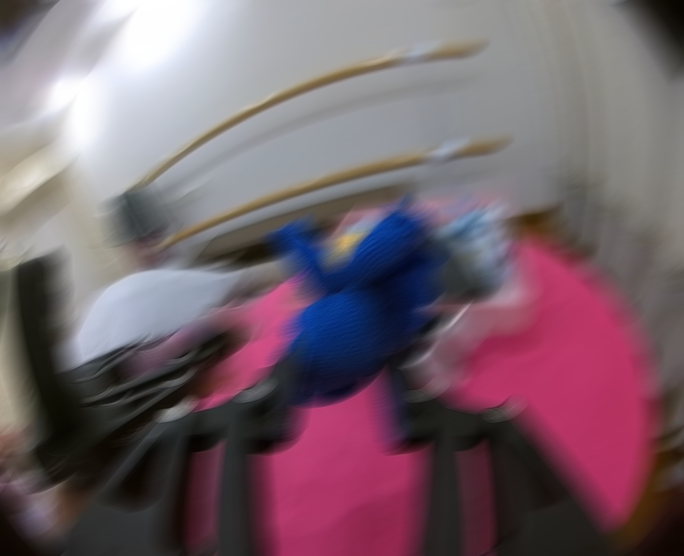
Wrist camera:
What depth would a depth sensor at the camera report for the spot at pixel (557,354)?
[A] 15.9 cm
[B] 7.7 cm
[A]
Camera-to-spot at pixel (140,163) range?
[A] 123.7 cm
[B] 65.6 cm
[A]
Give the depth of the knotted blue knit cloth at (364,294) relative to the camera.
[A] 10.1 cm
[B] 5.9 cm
[A]
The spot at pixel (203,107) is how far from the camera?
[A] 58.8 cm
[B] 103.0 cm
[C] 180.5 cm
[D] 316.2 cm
[B]
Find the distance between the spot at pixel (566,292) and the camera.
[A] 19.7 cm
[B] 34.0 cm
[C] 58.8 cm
[A]
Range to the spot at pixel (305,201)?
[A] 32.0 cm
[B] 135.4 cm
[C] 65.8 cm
[B]
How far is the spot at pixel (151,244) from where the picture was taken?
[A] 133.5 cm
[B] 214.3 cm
[A]
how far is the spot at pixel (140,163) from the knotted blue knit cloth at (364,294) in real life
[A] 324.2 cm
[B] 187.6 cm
[B]
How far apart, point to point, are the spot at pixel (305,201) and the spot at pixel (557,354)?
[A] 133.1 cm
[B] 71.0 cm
[A]
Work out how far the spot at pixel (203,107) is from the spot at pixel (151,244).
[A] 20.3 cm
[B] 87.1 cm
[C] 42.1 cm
[B]
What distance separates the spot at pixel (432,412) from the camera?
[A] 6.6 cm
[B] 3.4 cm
[A]
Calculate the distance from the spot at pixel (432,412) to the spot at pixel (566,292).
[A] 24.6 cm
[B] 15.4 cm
[A]
